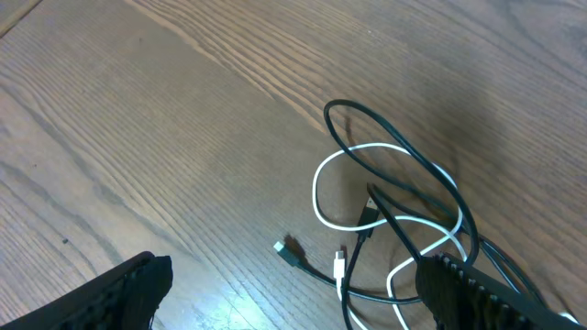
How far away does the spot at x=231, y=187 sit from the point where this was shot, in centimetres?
31.6
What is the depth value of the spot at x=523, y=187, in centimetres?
28.4
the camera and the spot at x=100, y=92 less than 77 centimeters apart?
Yes
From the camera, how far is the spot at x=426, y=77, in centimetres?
32.6
